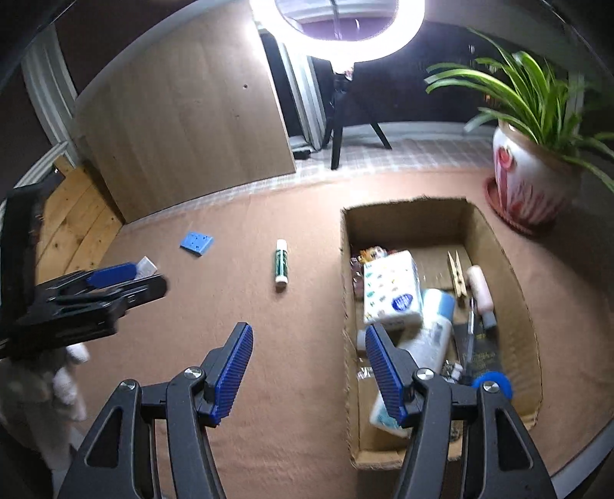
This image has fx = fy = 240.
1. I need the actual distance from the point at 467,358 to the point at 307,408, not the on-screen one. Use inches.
6.6 inches.
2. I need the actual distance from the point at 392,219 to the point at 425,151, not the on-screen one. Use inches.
11.7 inches.
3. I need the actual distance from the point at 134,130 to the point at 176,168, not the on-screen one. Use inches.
6.4 inches.
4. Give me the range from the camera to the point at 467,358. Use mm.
182 millimetres.
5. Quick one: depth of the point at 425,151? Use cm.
43.2 centimetres.
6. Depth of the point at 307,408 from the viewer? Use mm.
208 millimetres.
